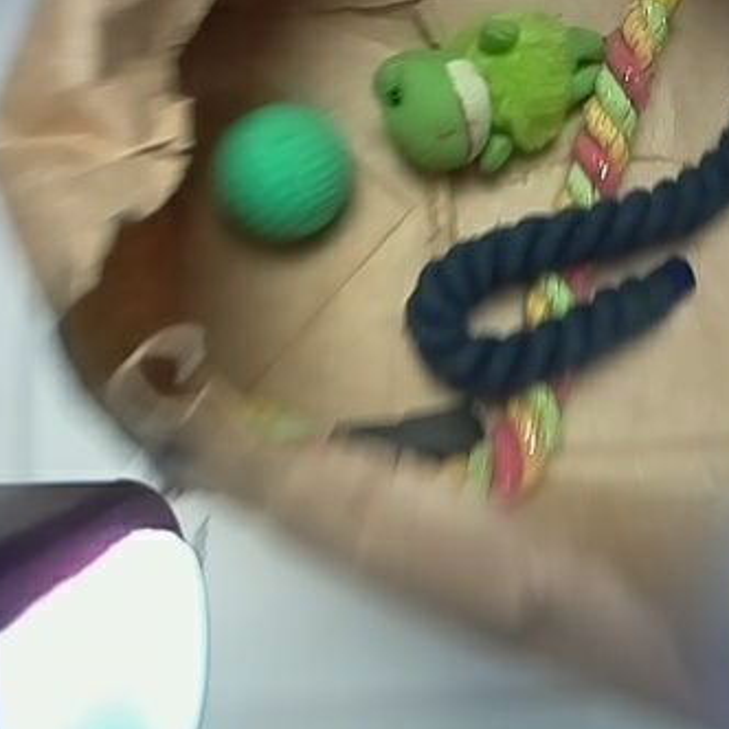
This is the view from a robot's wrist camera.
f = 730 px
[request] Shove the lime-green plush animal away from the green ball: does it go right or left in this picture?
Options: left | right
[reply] right
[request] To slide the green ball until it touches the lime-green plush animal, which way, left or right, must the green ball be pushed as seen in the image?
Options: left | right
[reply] right
